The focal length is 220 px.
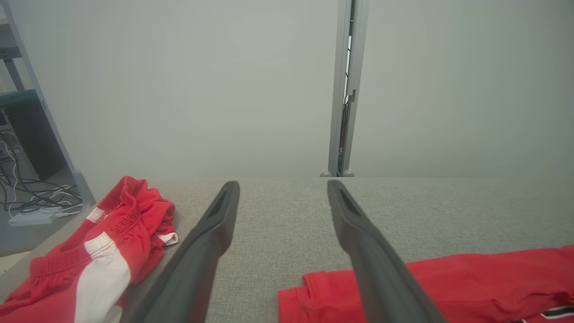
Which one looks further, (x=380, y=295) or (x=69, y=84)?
(x=69, y=84)

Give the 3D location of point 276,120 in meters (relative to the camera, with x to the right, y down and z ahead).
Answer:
(-0.033, -0.154, 0.663)

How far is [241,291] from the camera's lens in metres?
0.215

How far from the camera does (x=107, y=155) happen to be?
0.760 meters

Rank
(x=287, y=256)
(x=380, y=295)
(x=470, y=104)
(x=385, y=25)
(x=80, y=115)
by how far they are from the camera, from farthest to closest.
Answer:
(x=80, y=115) > (x=470, y=104) > (x=385, y=25) > (x=287, y=256) > (x=380, y=295)

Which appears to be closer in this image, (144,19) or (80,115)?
(144,19)

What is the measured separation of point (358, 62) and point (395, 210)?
0.439 metres

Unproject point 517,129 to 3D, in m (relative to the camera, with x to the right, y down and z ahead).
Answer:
(0.688, -0.125, 0.623)

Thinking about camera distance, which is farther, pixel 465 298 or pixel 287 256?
pixel 287 256

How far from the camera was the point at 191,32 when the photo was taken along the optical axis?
572mm

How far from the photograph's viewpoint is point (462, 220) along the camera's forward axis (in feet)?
0.979

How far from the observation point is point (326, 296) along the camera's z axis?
19.4cm

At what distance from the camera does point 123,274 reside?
18.4 centimetres

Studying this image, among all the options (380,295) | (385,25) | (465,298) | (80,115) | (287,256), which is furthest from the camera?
(80,115)

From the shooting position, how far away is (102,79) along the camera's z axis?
0.641 meters

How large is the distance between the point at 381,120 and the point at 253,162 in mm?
420

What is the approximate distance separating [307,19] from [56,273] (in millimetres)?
646

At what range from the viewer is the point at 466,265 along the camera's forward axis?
21.4 cm

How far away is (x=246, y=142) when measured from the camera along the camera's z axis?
2.301 feet

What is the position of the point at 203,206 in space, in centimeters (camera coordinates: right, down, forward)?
(-13.4, 5.6, 35.2)

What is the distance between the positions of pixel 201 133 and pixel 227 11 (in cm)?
34.5

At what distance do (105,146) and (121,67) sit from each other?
0.287m

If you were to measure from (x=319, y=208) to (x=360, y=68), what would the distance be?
44.9cm
